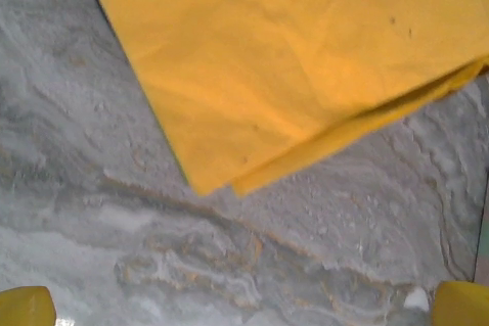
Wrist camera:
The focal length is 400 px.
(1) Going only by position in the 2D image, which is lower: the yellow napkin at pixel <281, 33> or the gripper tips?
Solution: the gripper tips
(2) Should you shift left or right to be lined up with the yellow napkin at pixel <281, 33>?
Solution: right
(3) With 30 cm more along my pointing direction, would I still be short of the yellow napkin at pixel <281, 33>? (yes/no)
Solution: no
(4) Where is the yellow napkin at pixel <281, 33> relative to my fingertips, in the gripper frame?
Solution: 2.2 cm to the right / 3.8 cm up / 15.4 cm forward
